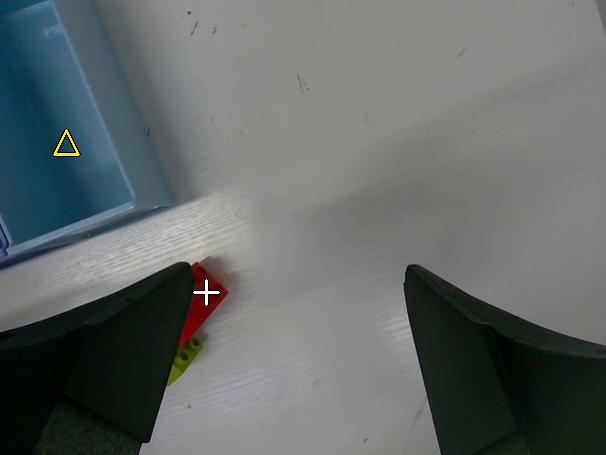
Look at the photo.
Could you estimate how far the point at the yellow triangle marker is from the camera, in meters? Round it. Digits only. 0.26
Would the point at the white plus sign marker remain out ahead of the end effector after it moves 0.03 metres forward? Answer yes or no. Yes
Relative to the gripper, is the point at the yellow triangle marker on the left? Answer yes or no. Yes
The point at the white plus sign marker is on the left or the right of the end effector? left
